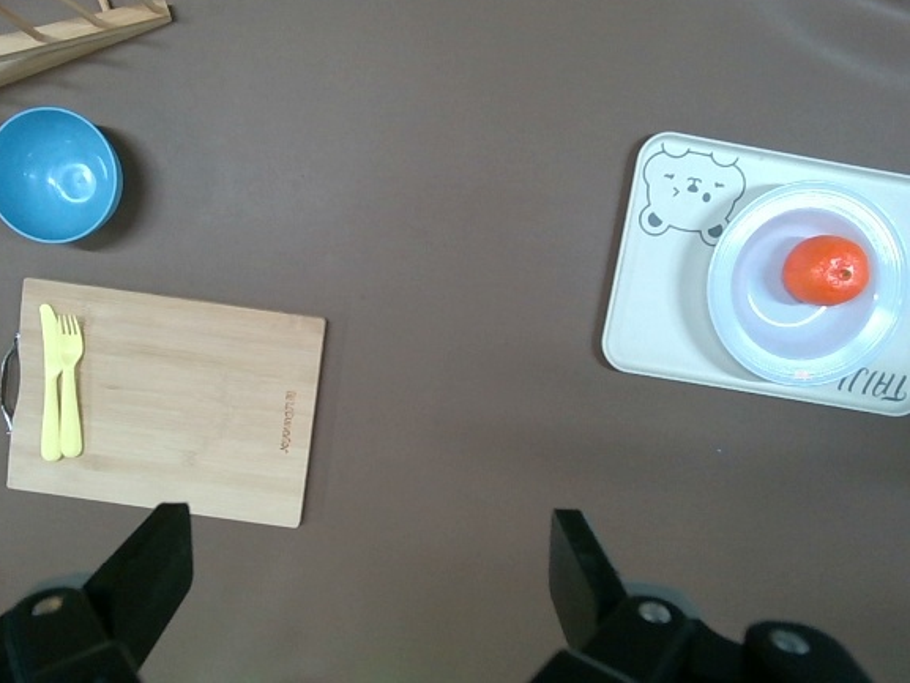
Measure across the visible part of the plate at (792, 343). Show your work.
Real size ≈ 22.5 cm
Edges: (805, 182), (805, 384)
Apparent size = 384 - 182 = 202 px
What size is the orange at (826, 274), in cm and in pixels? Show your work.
Real size ≈ 7.3 cm
Edges: (826, 235), (826, 305)
Apparent size = 305 - 235 = 70 px
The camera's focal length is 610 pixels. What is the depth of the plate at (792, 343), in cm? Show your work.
Depth = focal length * real size / apparent size = 610 * 22.5 / 202 = 67.9 cm
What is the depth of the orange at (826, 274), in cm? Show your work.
Depth = focal length * real size / apparent size = 610 * 7.3 / 70 = 63.6 cm
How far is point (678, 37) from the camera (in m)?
0.661
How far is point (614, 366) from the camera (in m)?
0.687
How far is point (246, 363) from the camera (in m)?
0.672
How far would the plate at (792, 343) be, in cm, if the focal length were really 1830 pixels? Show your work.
Depth = focal length * real size / apparent size = 1830 * 22.5 / 202 = 203.8 cm
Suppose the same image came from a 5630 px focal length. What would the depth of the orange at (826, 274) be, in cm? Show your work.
Depth = focal length * real size / apparent size = 5630 * 7.3 / 70 = 587.1 cm
